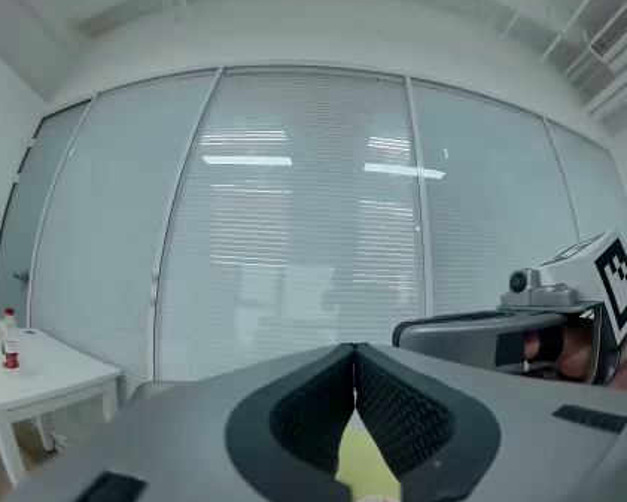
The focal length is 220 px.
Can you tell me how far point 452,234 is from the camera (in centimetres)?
83.6

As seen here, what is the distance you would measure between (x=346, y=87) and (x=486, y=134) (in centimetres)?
82.6

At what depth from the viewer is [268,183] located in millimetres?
934

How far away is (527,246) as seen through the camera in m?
0.794

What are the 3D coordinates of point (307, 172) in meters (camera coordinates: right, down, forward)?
(-0.031, -0.336, 0.931)

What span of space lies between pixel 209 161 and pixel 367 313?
0.953m

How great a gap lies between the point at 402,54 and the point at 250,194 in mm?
1298

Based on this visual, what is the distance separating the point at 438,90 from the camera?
3.248ft

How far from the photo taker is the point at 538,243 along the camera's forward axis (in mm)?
790

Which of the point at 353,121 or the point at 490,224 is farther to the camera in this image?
the point at 353,121

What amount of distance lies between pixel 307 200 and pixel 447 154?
717mm

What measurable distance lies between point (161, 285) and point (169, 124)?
32.82 inches

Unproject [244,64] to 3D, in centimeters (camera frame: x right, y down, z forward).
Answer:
(-43.8, -105.5, 106.3)

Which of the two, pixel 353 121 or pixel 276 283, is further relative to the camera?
pixel 353 121

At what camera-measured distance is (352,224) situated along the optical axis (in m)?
0.876

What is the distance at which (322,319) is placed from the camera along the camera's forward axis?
2.687 ft

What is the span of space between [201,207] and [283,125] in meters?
0.527

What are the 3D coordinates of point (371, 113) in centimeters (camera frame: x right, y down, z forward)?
(27.0, -68.1, 97.2)

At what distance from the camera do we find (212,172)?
3.168 feet

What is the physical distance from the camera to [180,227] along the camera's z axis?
92.8cm
